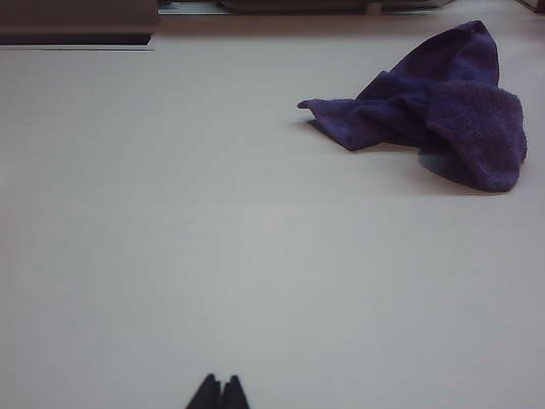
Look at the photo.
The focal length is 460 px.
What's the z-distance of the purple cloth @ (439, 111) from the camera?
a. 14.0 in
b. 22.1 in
a. 14.0 in
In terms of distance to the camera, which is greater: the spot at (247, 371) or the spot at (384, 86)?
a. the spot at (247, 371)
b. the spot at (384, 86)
b. the spot at (384, 86)
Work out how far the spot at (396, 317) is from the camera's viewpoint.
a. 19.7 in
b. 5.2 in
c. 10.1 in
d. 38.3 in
c. 10.1 in
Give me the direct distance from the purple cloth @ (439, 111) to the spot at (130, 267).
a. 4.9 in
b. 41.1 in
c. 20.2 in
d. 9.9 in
d. 9.9 in
